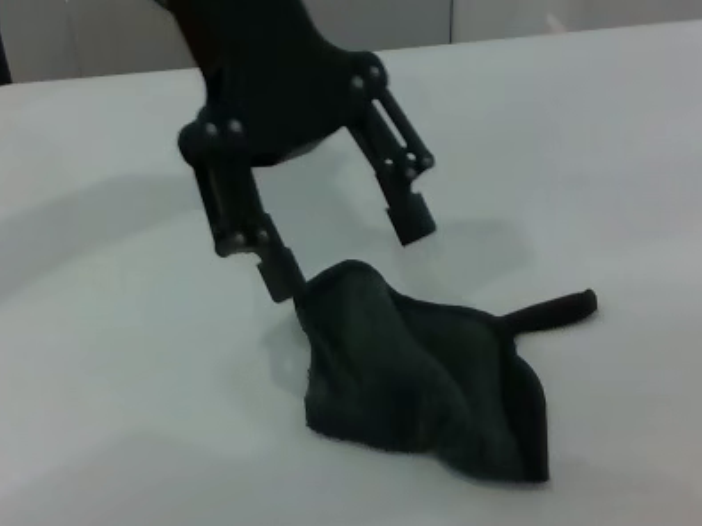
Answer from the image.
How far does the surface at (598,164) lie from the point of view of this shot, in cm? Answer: 60.6 cm
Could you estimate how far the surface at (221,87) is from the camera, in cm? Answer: 37.8 cm
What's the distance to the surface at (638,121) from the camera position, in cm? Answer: 64.6 cm
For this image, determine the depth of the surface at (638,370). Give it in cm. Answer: 45.5 cm
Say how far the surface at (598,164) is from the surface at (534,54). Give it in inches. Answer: 5.8 in
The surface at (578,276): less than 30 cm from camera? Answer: no
